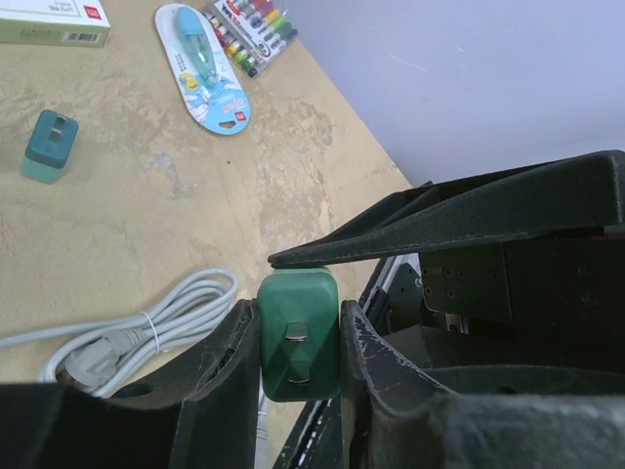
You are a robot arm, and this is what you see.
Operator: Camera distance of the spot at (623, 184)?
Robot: Close to 12 centimetres.
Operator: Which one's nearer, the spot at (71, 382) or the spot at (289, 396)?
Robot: Closer: the spot at (289, 396)
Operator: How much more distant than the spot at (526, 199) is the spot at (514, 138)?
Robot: Depth difference is 49 centimetres.
